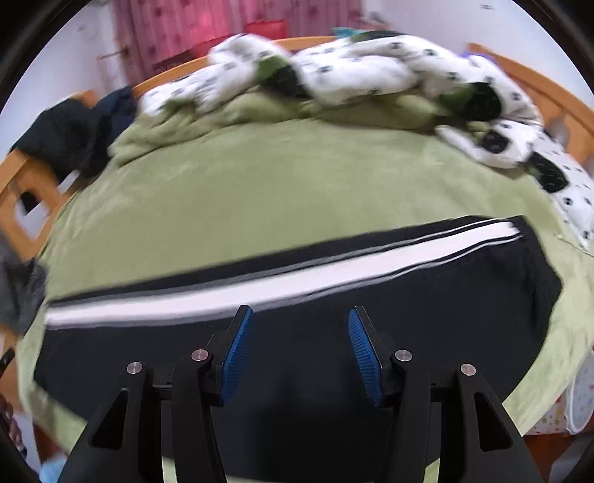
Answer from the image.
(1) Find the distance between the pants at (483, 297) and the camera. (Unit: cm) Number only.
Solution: 20.7
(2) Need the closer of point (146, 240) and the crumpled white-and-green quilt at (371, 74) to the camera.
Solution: point (146, 240)
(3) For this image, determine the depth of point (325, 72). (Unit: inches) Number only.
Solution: 16.8
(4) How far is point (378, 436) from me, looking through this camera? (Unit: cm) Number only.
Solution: 15.4
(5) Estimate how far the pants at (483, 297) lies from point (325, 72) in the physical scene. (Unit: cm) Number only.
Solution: 56.0
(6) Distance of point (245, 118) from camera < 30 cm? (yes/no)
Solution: no
